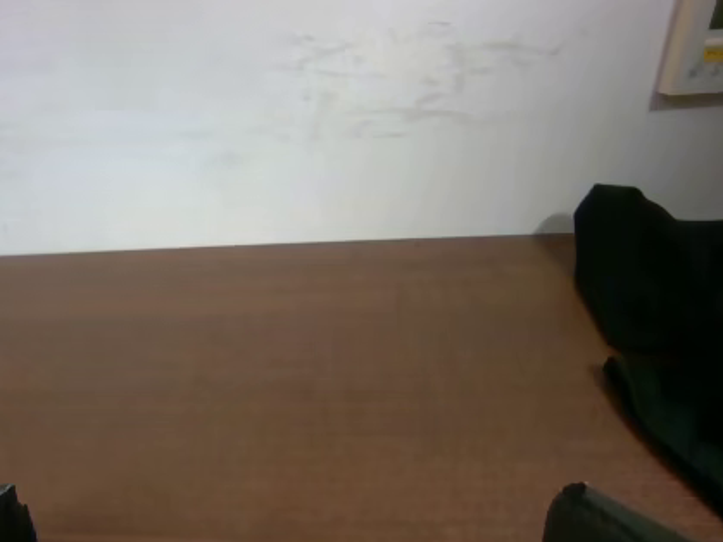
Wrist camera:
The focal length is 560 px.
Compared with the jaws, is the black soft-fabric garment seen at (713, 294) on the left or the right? From what I can see, right.
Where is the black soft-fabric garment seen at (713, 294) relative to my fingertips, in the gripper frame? It's 27.9 centimeters right, 7.1 centimeters down and 26.5 centimeters forward in the gripper's frame.
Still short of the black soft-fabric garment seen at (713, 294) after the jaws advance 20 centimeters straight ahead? Yes.
